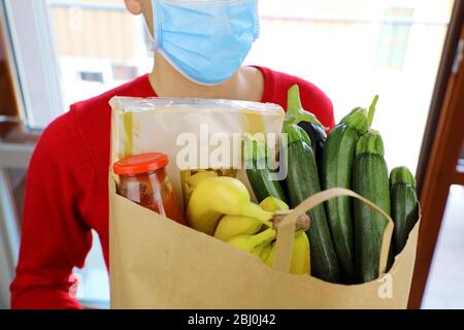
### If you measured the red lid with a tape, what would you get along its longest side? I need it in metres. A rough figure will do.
About 0.06 metres

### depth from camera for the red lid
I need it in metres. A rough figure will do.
About 0.64 metres

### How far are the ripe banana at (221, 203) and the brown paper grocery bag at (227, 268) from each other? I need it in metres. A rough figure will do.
About 0.08 metres

